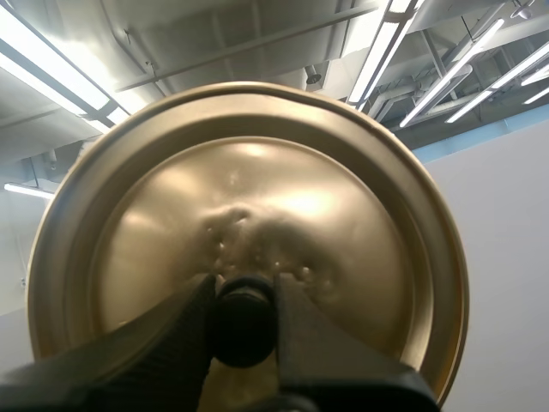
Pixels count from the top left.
Depth estimate for the point at <12, 135>, please. Report lengths in feet. Roughly is fine. Don't use digits. -> Nine feet
Could you estimate how far the point at <89, 38> is from the camera, in feet? Roughly is fine. Don't use digits. -> Six feet
From the camera, how far is the point at <516, 78>, in feet? Roughly is fine. Don't use digits. -> Fourteen feet
